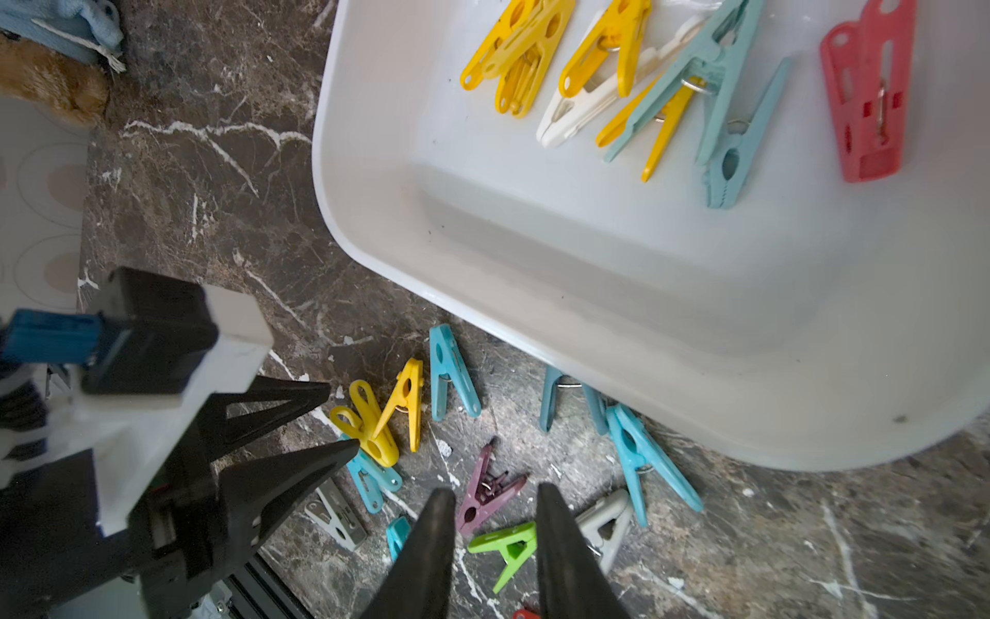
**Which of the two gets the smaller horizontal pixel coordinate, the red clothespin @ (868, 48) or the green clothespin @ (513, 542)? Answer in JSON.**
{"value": "the green clothespin"}

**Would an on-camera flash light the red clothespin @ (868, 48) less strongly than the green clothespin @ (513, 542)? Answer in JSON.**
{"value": "no"}

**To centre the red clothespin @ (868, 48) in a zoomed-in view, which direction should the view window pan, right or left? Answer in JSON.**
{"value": "right"}

